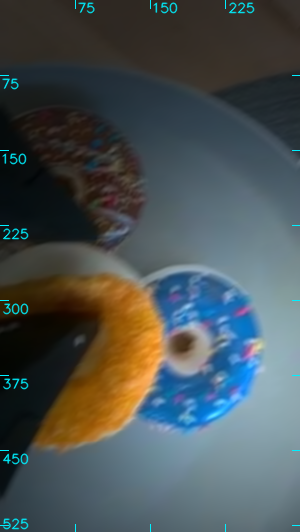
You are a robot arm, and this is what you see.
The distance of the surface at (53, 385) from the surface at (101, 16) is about 0.118 metres.
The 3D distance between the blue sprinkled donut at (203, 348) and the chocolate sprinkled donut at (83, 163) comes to 0.063 metres.
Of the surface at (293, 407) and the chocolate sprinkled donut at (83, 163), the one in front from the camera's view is the chocolate sprinkled donut at (83, 163).
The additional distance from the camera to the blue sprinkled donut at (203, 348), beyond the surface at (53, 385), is 0.054 metres.
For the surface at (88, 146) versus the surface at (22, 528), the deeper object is the surface at (22, 528).
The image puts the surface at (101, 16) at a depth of 0.140 metres.
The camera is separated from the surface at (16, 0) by 0.135 metres.
